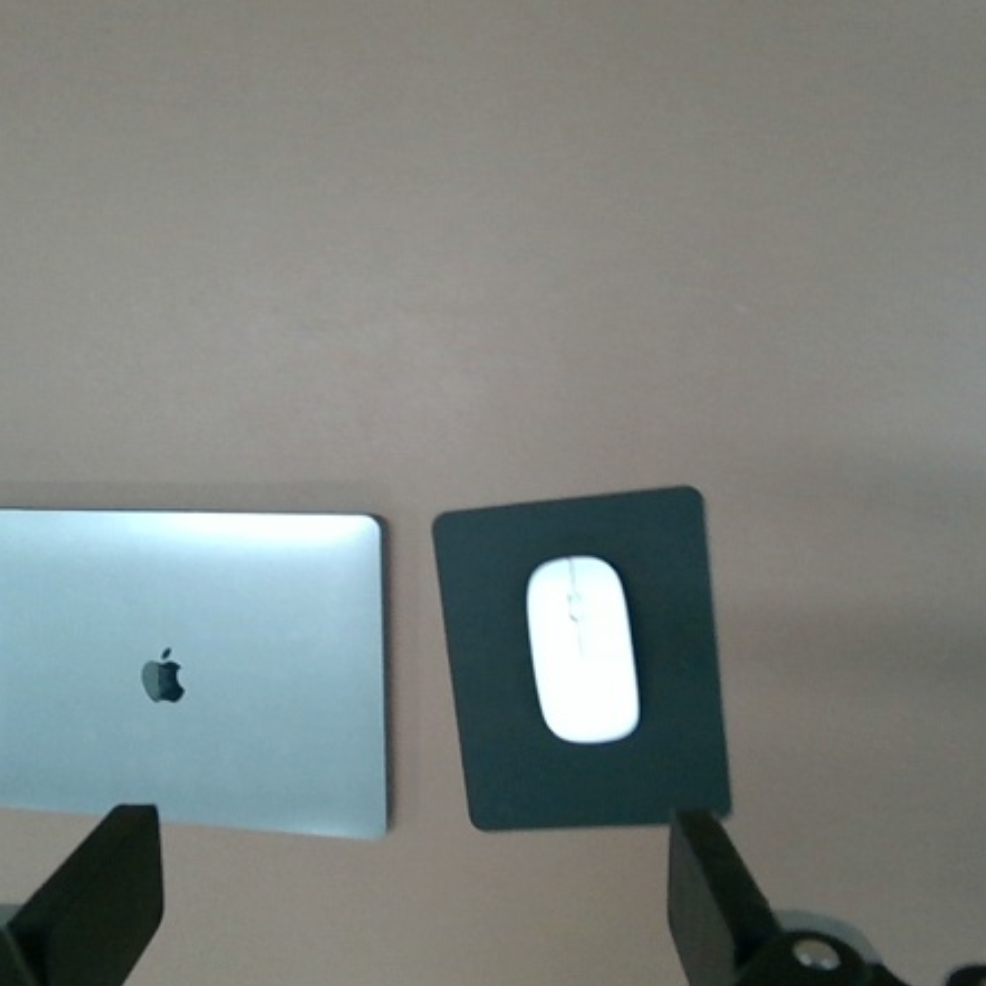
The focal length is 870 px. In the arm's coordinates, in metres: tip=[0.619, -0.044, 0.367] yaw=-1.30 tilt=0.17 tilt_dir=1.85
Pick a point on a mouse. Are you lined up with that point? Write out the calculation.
Mouse: pixel (583, 650)
Where the gripper would land: (553, 577)
Offset right in the image: about 0.017 m
Offset up in the image: about -0.042 m
Image right, in the arm's axes = (cos(yaw), sin(yaw)) = (cos(-1.30), sin(-1.30)) = (0.267, -0.964)
Image up, in the arm's axes = (-sin(yaw), cos(yaw)) = (0.964, 0.267)
Move = offset right * image right + offset up * image up = 0.017 * (0.267, -0.964) + (-0.042) * (0.964, 0.267) = (-0.036, -0.028) m
Target = tip + move = (0.619, -0.044) + (-0.036, -0.028) = (0.583, -0.072) m
Length of the move = sqrt((-0.036)^2 + (-0.028)^2) = 0.046 m
Lined up (within 0.02 m)? 0.046 >= 0.02, so no
